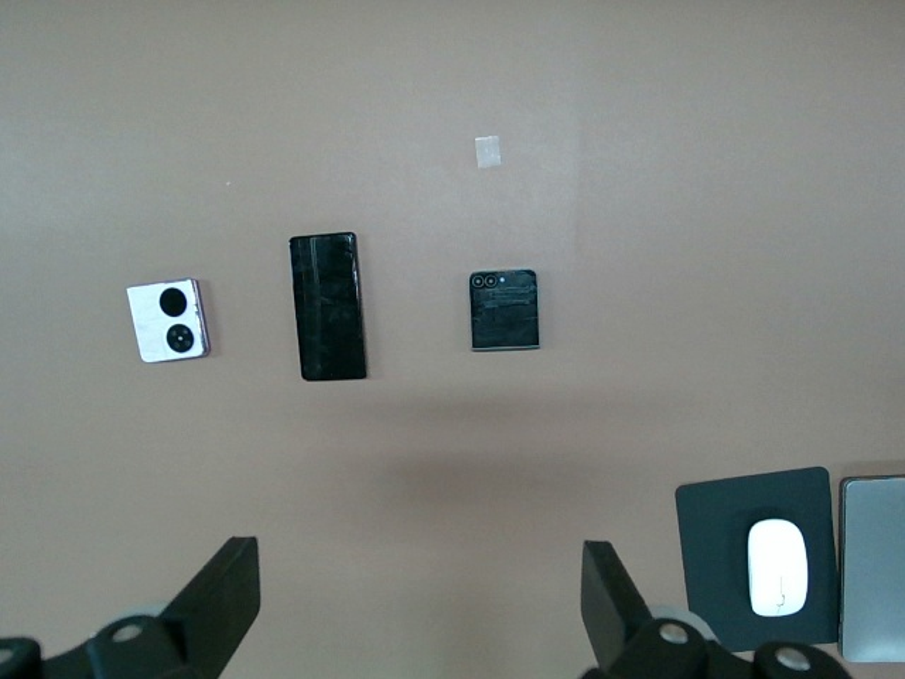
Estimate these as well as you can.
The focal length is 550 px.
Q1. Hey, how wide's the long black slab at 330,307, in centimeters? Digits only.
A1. 7.2

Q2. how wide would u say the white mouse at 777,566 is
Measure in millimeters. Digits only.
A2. 59

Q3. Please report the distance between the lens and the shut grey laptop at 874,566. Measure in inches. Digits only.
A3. 22.9

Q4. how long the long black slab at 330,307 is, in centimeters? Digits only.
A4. 15.5

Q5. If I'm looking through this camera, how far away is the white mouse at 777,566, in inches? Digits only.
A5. 22.7

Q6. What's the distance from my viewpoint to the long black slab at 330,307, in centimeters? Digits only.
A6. 58.9

